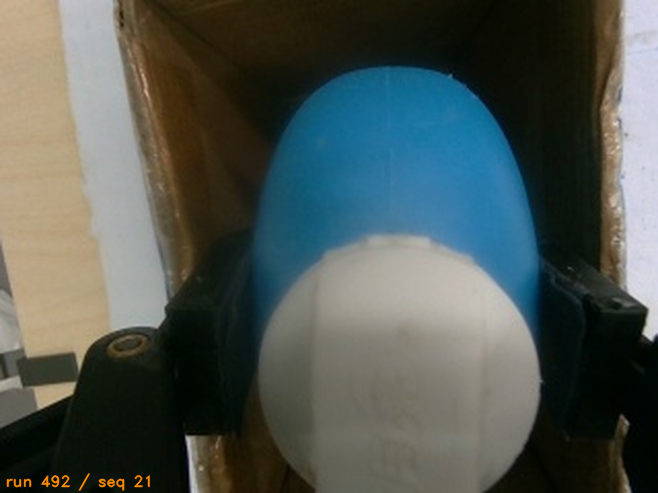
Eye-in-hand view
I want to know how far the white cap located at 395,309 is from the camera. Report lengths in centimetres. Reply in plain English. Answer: In camera coordinates, the white cap located at 395,309 has a depth of 6.2cm.
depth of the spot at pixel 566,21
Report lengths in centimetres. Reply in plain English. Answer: The spot at pixel 566,21 lies at roughly 9.6cm from the camera.
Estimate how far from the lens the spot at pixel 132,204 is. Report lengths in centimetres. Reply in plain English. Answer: Along the camera's viewing axis, the spot at pixel 132,204 is 28.0cm out.
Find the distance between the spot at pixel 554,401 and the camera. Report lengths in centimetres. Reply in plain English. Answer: The camera is separated from the spot at pixel 554,401 by 8.1cm.
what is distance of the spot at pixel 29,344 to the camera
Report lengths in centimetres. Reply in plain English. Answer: From where the picture was taken, the spot at pixel 29,344 is about 32.0cm away.
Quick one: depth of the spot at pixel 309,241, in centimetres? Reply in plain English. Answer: The spot at pixel 309,241 sits 7.6cm from the camera.
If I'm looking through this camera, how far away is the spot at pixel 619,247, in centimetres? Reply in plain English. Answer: The picture puts the spot at pixel 619,247 at a depth of 8.0cm.
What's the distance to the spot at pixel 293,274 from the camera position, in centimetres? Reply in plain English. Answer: The spot at pixel 293,274 appears at a camera distance of 7.6cm.
